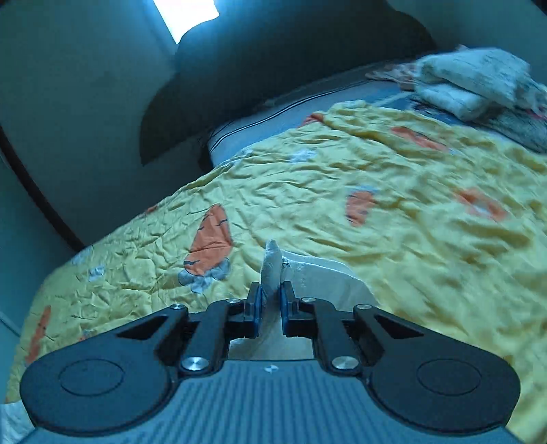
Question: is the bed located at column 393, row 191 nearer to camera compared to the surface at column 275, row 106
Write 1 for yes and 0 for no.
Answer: 1

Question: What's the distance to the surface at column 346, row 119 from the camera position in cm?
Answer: The depth is 58.0 cm.

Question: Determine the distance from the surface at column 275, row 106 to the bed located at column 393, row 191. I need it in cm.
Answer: Approximately 90.4 cm.

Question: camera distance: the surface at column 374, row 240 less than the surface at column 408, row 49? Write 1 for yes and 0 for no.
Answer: 1

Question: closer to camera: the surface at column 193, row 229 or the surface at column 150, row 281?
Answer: I'd say the surface at column 150, row 281.

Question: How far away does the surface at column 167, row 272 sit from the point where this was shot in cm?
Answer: About 41.6 cm from the camera.

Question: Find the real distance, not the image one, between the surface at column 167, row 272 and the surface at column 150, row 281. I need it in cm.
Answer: Just about 4.1 cm.

